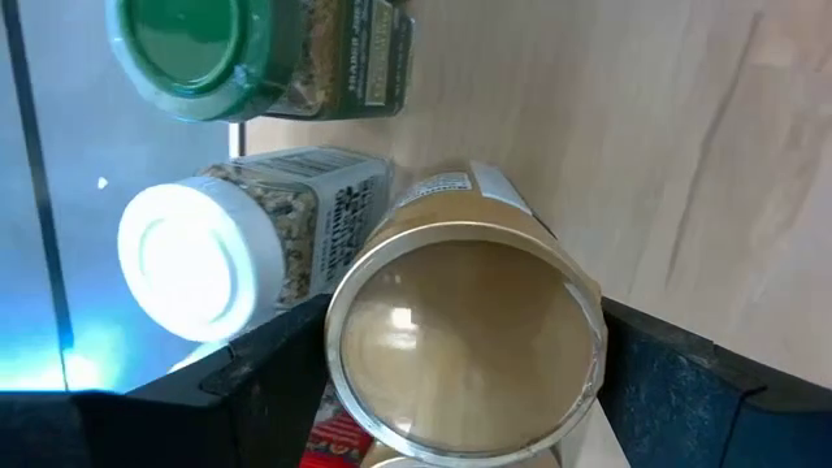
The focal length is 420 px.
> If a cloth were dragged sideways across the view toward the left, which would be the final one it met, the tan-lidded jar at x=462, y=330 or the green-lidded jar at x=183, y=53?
the green-lidded jar
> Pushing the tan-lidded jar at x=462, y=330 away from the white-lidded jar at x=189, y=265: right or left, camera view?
right
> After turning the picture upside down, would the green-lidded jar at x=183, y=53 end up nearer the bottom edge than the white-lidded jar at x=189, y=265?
yes
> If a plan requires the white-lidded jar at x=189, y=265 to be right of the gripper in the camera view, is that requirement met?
no
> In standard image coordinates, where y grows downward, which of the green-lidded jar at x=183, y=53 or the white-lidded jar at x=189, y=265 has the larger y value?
the white-lidded jar
